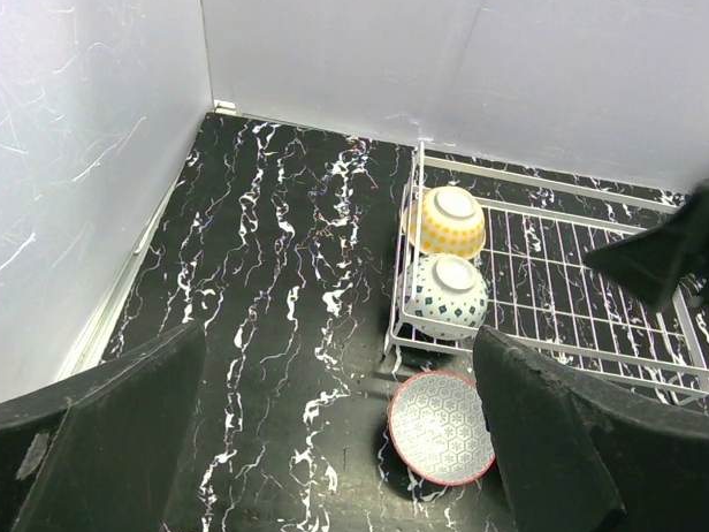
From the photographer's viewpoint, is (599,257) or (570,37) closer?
(599,257)

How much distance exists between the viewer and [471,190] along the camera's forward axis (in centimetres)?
76.7

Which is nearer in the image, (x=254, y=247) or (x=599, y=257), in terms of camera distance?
(x=599, y=257)

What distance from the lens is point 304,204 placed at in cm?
69.0

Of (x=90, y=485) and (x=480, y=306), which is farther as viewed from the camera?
(x=480, y=306)

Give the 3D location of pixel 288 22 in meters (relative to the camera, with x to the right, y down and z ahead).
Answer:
(-0.101, -0.370, 0.684)

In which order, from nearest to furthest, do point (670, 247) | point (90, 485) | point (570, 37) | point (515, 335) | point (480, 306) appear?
point (90, 485)
point (670, 247)
point (480, 306)
point (515, 335)
point (570, 37)

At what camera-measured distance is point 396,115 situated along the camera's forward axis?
78.8 cm

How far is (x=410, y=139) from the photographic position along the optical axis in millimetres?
817

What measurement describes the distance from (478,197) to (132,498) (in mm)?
663

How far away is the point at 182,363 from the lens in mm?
126

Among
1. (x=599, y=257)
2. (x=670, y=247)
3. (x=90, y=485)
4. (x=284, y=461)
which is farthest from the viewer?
(x=284, y=461)

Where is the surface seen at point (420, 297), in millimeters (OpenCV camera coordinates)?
(76, 37, 523)

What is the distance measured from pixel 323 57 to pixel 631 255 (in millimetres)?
556

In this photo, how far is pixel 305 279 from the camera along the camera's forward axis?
0.611 meters

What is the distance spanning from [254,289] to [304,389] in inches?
5.89

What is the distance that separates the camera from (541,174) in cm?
82.8

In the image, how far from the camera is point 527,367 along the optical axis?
0.104 metres

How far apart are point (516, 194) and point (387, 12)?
358mm

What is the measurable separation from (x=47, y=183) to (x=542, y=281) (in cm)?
63.7

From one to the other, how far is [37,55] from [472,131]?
25.18 inches

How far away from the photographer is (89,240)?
0.520 metres

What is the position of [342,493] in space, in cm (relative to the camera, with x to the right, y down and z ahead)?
(-1.3, 23.7, 46.5)
